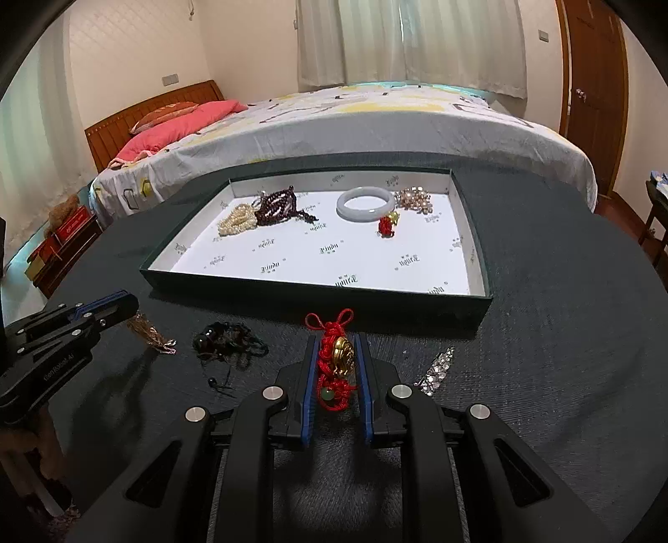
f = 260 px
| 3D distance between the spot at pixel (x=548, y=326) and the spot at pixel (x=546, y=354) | 1.1 inches |
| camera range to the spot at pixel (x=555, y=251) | 8.2 inches |
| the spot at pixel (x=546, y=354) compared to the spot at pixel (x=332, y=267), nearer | the spot at pixel (x=546, y=354) |
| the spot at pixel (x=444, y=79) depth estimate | 48.2 inches |
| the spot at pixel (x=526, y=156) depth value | 15.2 inches |
